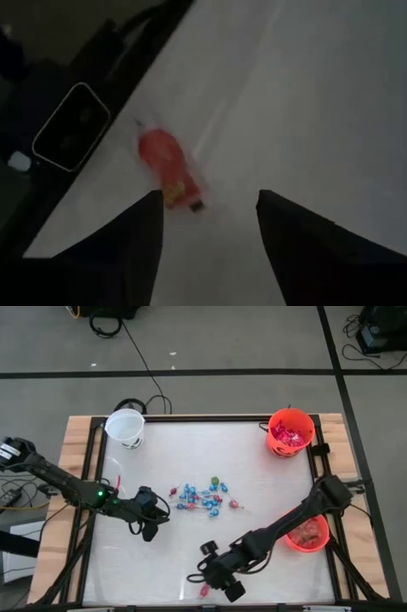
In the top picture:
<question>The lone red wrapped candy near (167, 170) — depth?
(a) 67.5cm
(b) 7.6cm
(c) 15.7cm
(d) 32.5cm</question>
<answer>(c) 15.7cm</answer>
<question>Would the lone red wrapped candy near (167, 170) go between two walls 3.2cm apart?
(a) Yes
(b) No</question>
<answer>(a) Yes</answer>
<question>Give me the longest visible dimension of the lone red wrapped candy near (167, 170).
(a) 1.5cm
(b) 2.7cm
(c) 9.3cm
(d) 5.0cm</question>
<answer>(d) 5.0cm</answer>
